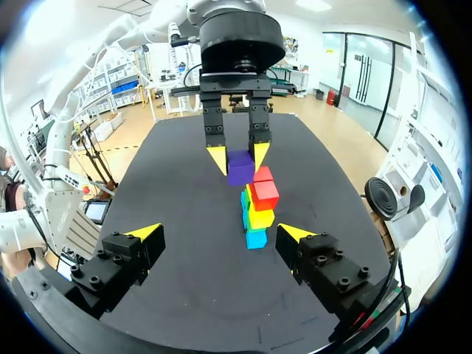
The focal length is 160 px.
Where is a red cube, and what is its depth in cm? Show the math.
Position in the image: (264, 192)
Edges: (262, 181), (268, 210)
Apparent size = sqrt((268 - 262)**2 + (210 - 181)**2) = 30 px
Physical size ~ 4.0 cm
Distance from the camera = focal length * physical size / apparent size = 160 * 4.0 / 30 = 21.3 cm
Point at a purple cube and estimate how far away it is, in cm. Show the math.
Position in the image: (240, 160)
Edges: (241, 150), (241, 185)
Apparent size = 185 - 150 = 35 px
Physical size ~ 4.2 cm
Distance from the camera = focal length * physical size / apparent size = 160 * 4.2 / 35 = 19.2 cm
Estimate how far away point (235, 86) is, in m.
0.143
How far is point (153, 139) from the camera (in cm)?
54.0
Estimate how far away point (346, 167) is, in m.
1.563
